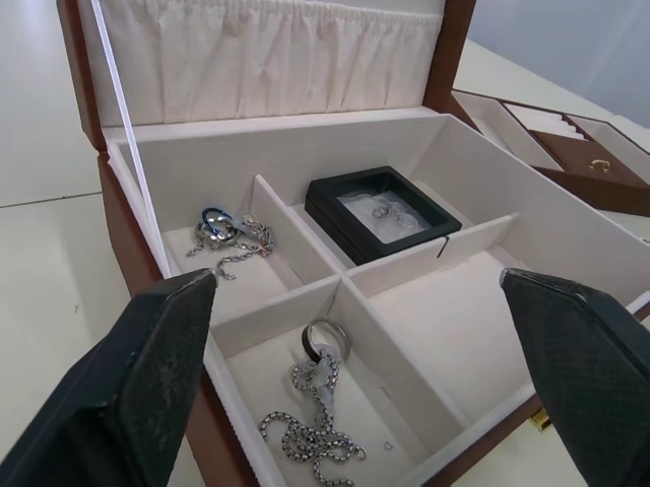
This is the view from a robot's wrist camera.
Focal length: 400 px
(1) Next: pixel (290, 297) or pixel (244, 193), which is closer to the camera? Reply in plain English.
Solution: Pixel (290, 297).
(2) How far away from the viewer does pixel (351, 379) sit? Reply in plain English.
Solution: The camera is 16.5 cm from pixel (351, 379).
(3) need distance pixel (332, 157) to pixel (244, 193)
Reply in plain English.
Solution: Looks like 5.9 cm.
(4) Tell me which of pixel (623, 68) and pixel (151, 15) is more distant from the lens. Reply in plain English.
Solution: Pixel (623, 68) is the farther one.
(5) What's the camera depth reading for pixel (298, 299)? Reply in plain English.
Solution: Estimated at 16.2 cm.
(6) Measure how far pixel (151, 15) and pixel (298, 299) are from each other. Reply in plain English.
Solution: That's roughly 13.7 cm.
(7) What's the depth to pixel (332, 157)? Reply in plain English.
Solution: It's roughly 23.9 cm from the lens.
